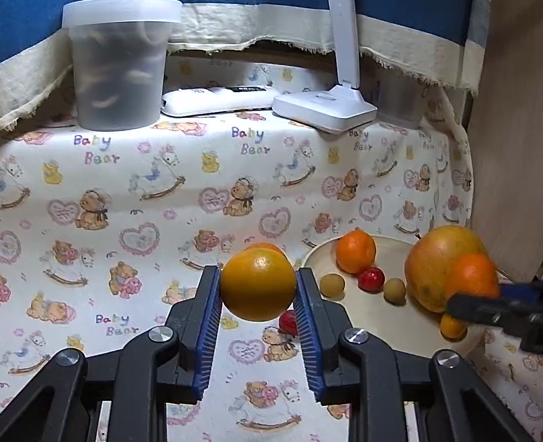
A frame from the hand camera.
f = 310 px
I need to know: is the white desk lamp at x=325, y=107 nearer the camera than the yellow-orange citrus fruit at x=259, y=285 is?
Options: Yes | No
No
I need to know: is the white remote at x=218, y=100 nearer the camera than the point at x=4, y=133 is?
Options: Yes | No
No
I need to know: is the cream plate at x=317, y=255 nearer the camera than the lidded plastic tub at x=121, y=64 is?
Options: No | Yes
No
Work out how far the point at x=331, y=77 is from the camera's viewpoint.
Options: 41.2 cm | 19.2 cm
41.2 cm
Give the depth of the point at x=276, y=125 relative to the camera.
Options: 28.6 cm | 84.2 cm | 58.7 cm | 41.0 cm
28.6 cm
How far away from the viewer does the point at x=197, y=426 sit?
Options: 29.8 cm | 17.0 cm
17.0 cm
